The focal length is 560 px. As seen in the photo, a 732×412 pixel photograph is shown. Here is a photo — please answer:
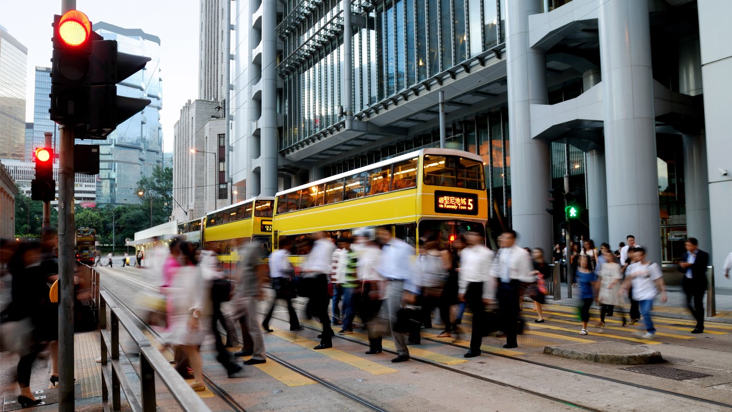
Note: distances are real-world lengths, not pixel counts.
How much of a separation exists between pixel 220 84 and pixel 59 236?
3043 inches

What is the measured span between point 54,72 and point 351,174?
13178 mm

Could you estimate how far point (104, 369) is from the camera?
203 inches

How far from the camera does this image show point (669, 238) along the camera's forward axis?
22516mm

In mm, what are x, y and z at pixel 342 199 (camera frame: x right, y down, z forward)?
(-743, -188, 17594)

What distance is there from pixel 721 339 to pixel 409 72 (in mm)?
21658

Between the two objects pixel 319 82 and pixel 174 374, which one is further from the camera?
pixel 319 82

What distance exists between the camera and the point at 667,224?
22.6 meters

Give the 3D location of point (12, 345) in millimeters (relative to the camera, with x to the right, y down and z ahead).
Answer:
(-3540, 1399, 5625)

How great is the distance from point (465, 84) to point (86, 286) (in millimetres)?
19398

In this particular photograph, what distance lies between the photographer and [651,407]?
17.2ft

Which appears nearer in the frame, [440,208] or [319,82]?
[440,208]

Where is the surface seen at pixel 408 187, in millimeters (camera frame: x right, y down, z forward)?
(1080, -478, 14445)

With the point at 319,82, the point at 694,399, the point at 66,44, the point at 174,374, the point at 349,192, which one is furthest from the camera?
the point at 319,82

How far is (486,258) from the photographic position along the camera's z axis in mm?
8164

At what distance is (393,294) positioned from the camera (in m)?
7.82

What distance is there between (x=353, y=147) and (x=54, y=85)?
34373mm

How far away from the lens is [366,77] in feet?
106

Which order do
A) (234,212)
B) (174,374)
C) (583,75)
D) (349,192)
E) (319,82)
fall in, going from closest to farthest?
1. (174,374)
2. (349,192)
3. (583,75)
4. (234,212)
5. (319,82)

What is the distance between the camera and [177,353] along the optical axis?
6.29 metres

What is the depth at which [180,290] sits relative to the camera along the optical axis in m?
5.75

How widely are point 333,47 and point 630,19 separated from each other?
70.6 feet

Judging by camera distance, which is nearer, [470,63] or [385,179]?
[385,179]
